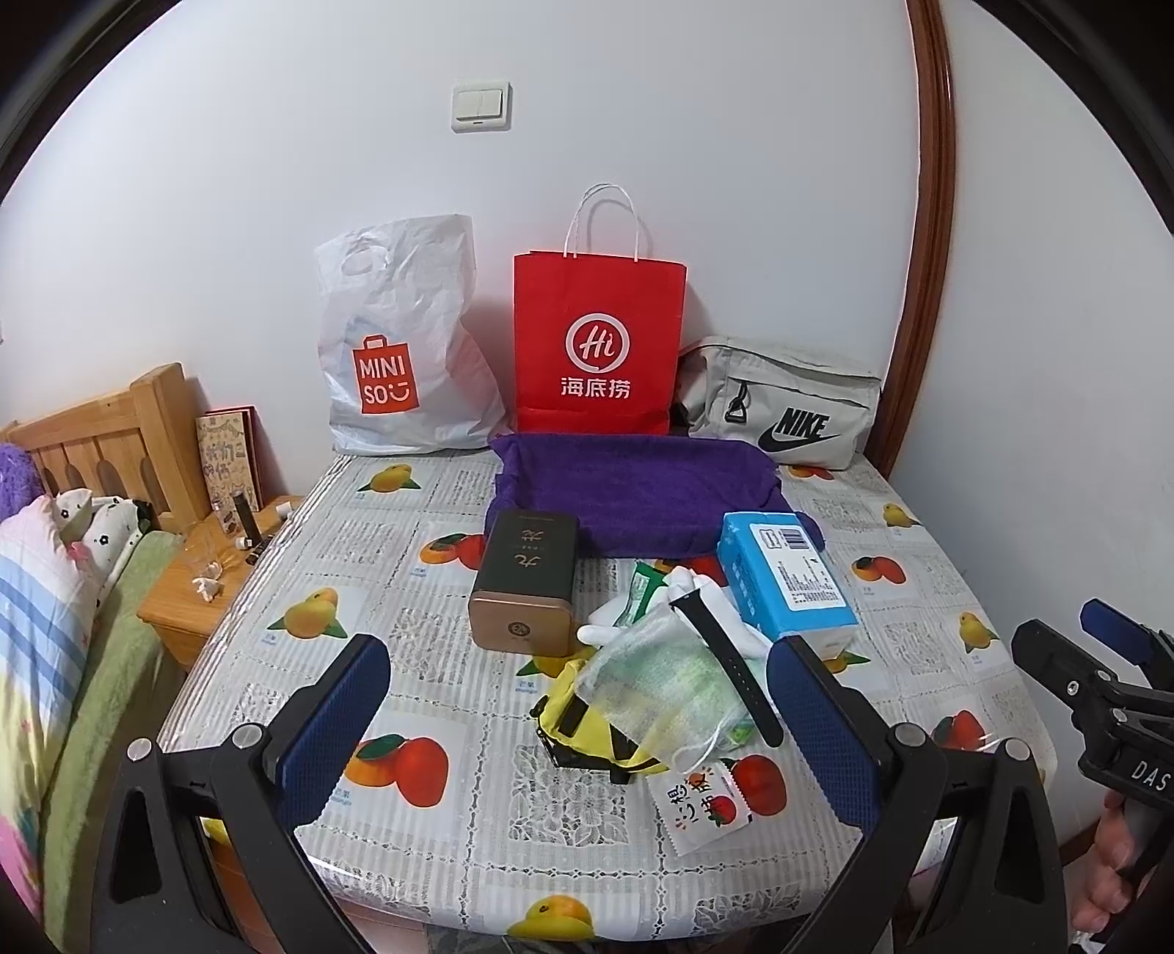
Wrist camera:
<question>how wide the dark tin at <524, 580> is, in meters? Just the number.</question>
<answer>0.08</answer>
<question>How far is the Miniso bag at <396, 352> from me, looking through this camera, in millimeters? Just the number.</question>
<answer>493</answer>
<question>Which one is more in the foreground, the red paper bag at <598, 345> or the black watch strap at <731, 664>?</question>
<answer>black watch strap</answer>
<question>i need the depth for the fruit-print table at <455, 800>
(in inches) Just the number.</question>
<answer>10</answer>
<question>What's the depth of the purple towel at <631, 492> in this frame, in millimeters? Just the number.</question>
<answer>566</answer>
